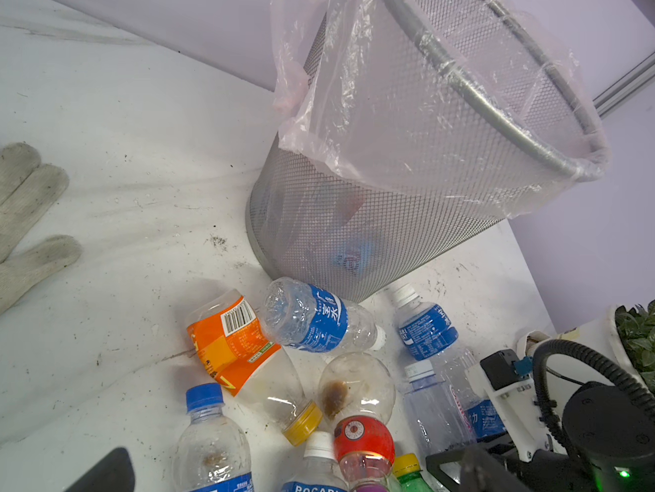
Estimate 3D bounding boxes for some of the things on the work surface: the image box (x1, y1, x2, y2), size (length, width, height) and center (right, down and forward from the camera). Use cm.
1. clear plastic bottle: [259, 277, 386, 354], [14.8, 5.4, 8.0], [-0.4, 9.2, 35.8] cm
2. clear plastic bottle: [187, 290, 323, 446], [14.4, 6.2, 4.8], [-7.4, 11.7, 31.1] cm

